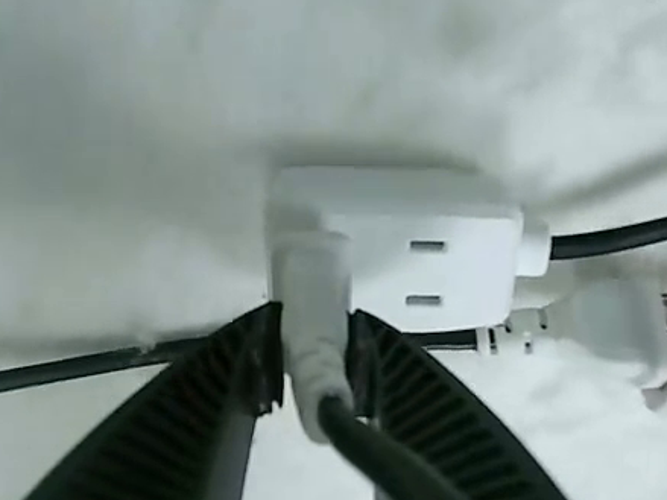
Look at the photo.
the white plug at (307, 281) depth (from camera): 5.0 inches
the white outlet block at (414, 257) observed depth: 5.3 inches
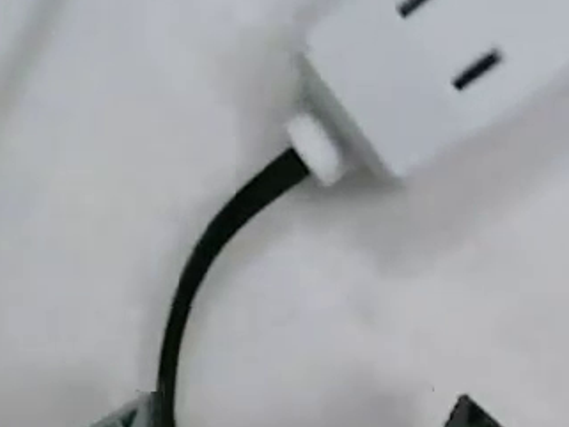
the spot at pixel (233, 192) depth (from camera): 5.8 inches
the spot at pixel (314, 238) observed depth: 5.6 inches
